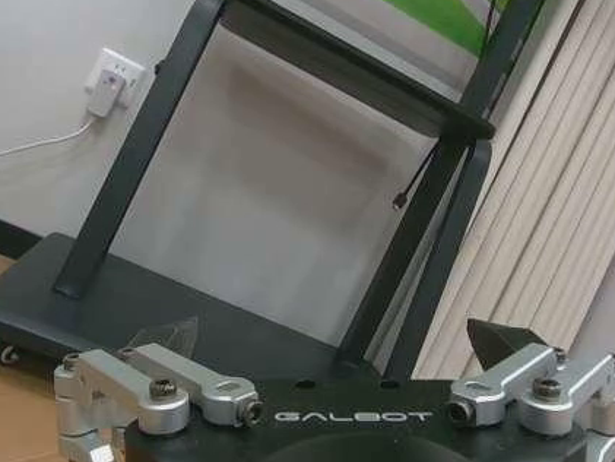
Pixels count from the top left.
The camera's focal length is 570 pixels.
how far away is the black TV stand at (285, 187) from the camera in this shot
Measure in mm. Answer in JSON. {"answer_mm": 1165}
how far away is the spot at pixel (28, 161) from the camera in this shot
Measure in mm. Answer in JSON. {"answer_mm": 1040}
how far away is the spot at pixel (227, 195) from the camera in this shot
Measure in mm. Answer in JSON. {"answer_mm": 1140}
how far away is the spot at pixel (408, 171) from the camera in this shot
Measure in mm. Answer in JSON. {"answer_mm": 1220}
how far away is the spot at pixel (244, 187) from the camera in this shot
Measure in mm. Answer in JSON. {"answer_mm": 1146}
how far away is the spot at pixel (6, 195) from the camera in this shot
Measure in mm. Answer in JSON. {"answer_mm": 1044}
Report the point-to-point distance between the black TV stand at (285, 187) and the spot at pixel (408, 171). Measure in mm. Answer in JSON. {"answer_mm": 268}
